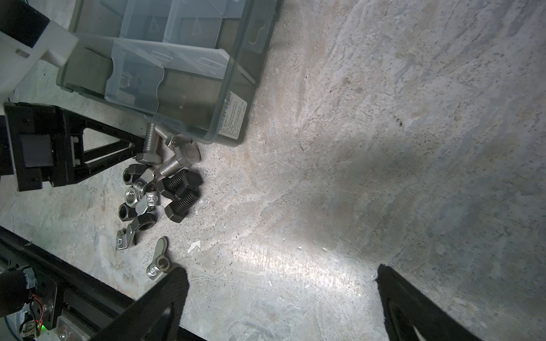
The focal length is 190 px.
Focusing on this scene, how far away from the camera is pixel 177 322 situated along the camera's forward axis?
8.6 cm

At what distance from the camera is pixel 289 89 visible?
7.24 inches

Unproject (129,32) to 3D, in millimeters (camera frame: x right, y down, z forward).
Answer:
(-161, -136, 205)

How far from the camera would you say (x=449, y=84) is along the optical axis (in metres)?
0.14

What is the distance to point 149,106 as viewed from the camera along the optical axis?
24.0 cm

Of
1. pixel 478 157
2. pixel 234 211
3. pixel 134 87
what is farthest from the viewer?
pixel 134 87

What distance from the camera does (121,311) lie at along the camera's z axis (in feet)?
0.82

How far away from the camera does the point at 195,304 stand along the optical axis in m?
0.21

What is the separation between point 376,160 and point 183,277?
146 mm

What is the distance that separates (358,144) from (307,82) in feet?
0.23

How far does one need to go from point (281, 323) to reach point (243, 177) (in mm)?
129

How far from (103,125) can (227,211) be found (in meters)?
0.16

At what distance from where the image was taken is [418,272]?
0.14m

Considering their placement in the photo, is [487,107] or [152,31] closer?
[487,107]

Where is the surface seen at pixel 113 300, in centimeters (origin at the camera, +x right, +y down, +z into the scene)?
(-22.3, 16.6, 25.7)

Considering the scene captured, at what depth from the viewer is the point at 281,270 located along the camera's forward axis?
6.82 inches

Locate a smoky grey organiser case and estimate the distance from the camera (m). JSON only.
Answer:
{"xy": [233, 97], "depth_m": 0.163}

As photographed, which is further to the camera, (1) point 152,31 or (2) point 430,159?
(1) point 152,31
